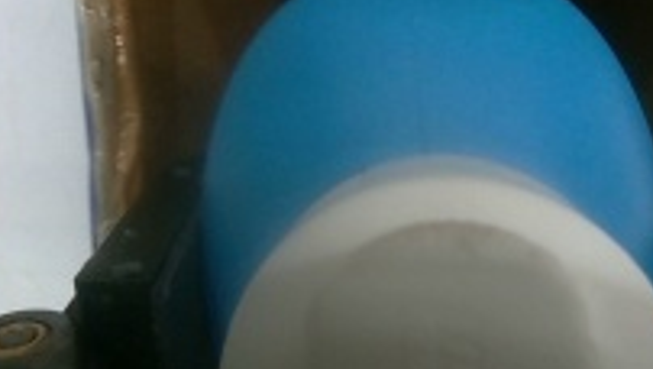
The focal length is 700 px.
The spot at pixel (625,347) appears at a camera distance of 59 millimetres.
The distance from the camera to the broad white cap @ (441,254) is 58 millimetres.
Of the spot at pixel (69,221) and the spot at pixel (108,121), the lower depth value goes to the spot at pixel (108,121).
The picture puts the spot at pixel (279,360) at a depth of 61 millimetres.
